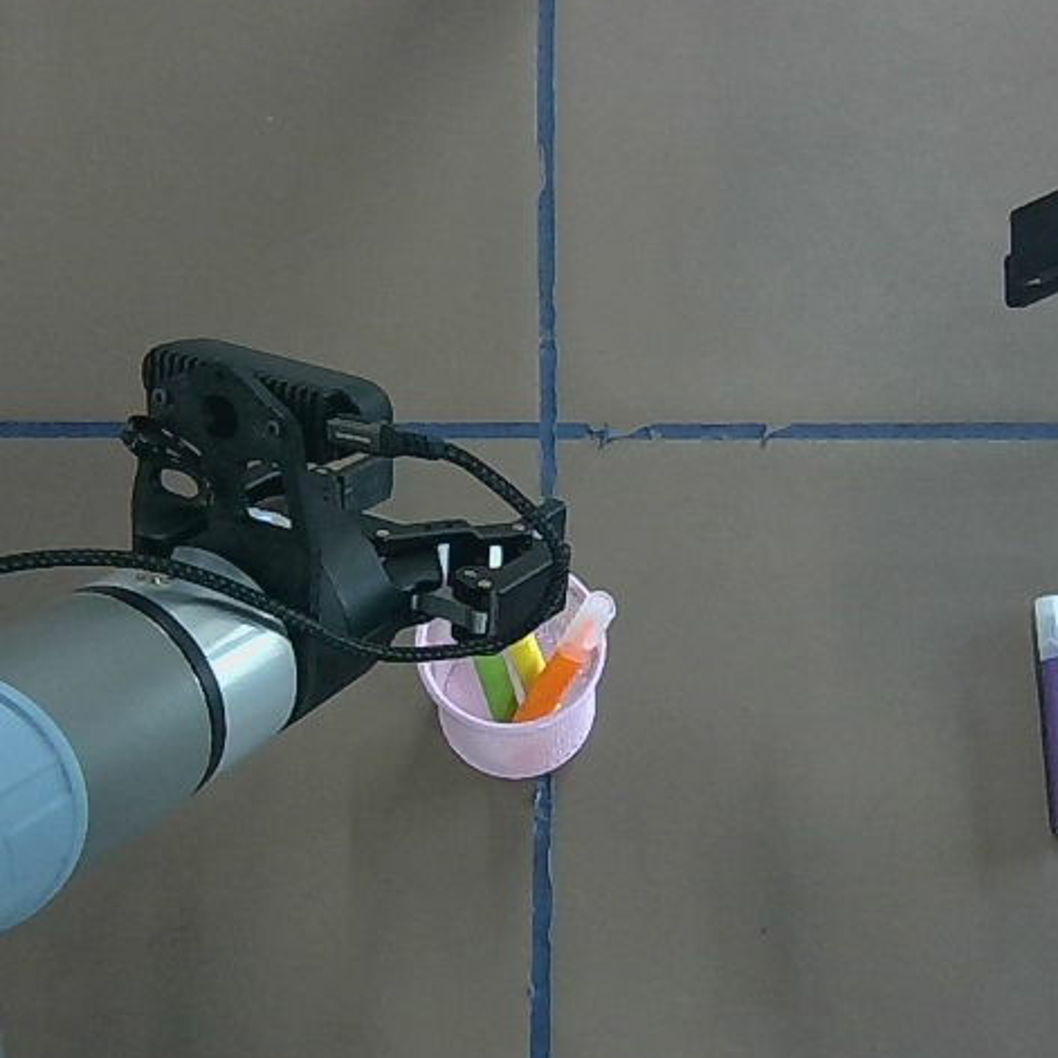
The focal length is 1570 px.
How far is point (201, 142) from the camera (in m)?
0.972
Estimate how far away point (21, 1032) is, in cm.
77.9
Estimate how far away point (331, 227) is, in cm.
94.4
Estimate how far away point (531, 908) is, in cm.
79.9
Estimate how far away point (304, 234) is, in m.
0.941
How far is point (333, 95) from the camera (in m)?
0.978
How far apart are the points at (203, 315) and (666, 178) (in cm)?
29.2
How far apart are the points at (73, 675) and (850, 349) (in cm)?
58.9
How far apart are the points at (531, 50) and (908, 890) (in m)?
0.567
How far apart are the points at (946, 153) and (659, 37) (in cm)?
19.7
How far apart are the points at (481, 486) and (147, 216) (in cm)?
27.1
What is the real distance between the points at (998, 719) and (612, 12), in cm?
51.7
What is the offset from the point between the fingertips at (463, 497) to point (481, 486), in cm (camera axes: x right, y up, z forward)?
-0.5, 2.2, 19.9
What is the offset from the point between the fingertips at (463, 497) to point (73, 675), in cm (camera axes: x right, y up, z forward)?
-9.4, -6.9, -23.2
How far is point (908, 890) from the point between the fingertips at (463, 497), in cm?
31.6
